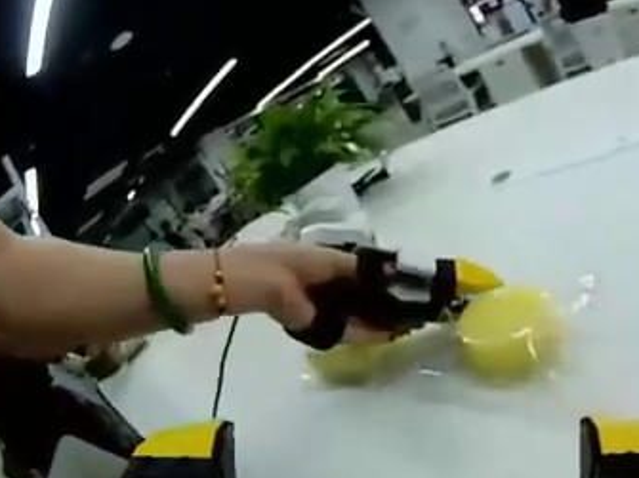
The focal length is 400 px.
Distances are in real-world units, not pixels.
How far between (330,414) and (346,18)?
5.967 metres

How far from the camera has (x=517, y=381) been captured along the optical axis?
0.258 metres

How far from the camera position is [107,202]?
5.411 meters

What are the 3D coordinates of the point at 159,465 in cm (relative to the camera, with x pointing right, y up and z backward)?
(-4.3, -5.4, -8.3)

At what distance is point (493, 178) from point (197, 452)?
0.641 meters

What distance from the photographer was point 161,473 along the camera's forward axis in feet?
0.263

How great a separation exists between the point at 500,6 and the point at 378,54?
1.929m

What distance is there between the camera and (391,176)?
3.594 feet

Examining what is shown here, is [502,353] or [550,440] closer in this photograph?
[550,440]

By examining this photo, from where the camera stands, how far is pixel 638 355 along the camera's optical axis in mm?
196

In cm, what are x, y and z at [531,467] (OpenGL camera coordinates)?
(12.2, -14.1, -19.1)

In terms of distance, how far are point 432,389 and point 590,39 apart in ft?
9.328

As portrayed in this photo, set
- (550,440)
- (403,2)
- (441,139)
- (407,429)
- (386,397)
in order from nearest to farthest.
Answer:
(550,440) < (407,429) < (386,397) < (441,139) < (403,2)

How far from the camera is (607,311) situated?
247 mm

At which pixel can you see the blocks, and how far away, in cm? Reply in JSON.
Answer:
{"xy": [508, 332], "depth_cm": 26.0}

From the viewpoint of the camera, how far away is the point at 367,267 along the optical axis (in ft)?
1.079

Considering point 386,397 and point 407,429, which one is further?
point 386,397

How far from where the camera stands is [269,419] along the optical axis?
431mm
